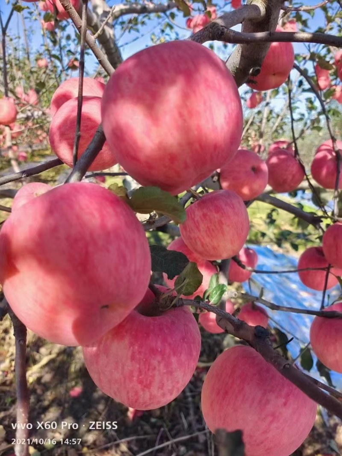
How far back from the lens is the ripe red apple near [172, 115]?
23.4 cm
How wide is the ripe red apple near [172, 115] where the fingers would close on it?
8.9 cm
